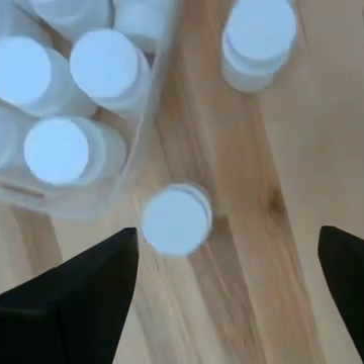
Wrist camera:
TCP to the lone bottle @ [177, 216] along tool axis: 6.3 cm
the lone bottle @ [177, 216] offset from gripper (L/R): Left 2.4 cm
